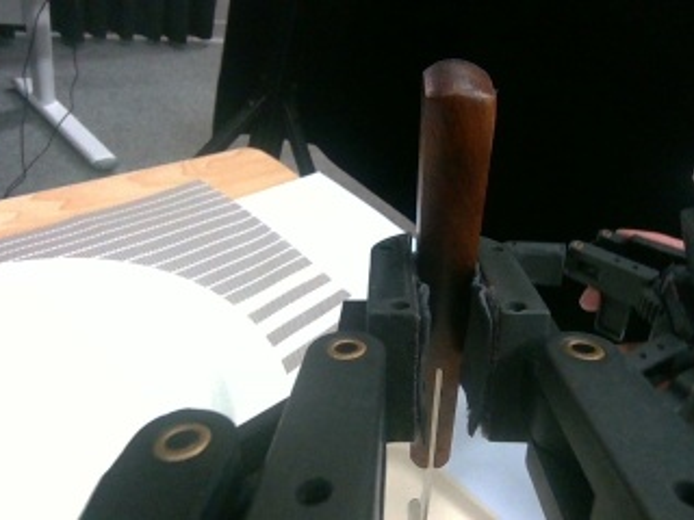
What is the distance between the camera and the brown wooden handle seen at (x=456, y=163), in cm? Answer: Approx. 8.1 cm
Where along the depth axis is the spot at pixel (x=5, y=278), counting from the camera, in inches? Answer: Approx. 10.8 in
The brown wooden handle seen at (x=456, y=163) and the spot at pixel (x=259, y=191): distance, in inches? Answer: Approx. 17.7 in
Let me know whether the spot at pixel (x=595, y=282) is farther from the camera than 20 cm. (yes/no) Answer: Yes
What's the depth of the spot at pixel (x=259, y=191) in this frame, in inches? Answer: Approx. 20.2 in
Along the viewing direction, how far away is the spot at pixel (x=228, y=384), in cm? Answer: Approx. 27.4 cm
